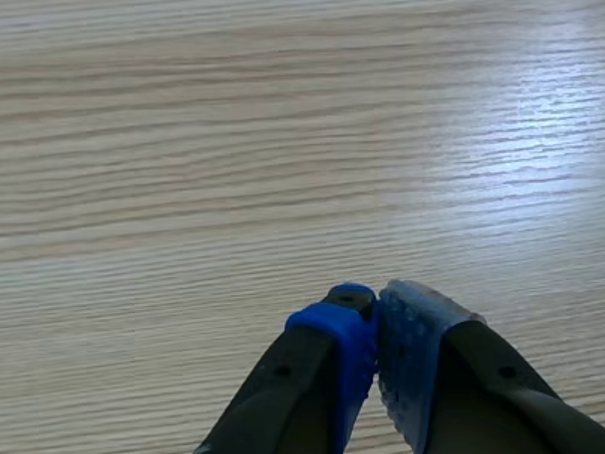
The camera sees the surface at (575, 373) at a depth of 17.7 cm.
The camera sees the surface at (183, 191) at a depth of 20.6 cm.
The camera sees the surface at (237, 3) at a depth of 23.1 cm.
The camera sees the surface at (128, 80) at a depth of 22.2 cm.
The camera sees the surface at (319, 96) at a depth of 21.6 cm.
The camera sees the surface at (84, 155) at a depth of 21.3 cm.
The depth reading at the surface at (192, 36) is 22.7 cm.
